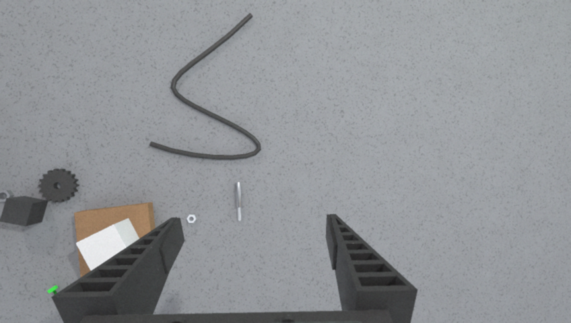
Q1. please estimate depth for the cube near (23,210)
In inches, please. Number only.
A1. 13

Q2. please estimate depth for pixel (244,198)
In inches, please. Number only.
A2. 15

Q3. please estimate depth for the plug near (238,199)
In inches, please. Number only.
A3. 15

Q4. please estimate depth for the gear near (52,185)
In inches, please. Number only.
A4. 13

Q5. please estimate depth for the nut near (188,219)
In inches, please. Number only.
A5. 14

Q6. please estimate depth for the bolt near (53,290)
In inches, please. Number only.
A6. 13

